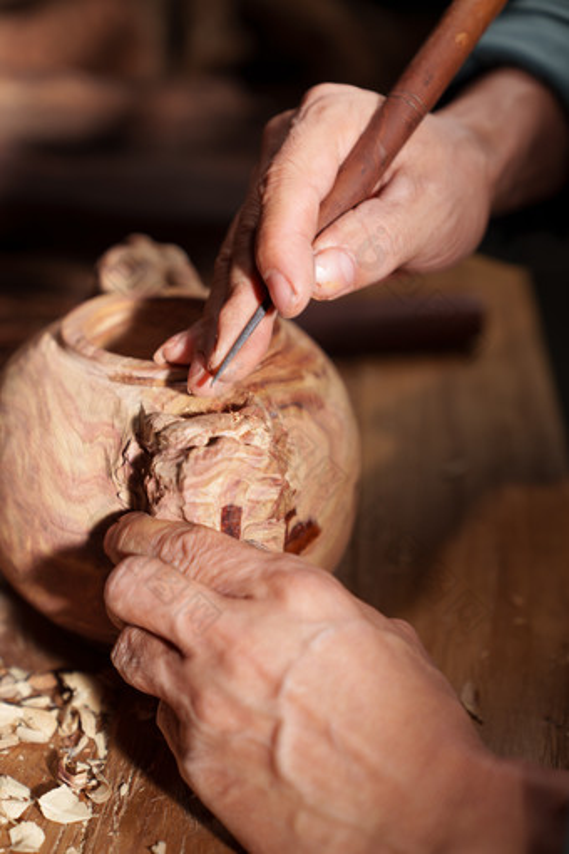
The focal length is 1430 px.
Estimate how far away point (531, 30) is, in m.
0.710
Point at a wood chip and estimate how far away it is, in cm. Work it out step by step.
Pixel: (64, 806)
Opposite edges: (39, 799), (91, 814)
Size in the image = √((91 - 39)² + (814 - 799)²) = 54 px
Actual size ≈ 2.0 cm
Distance = focal length × actual size / size in the image = 1430 × 2.0 / 54 = 53.0 cm
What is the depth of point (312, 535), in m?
0.559
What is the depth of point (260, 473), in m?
0.512
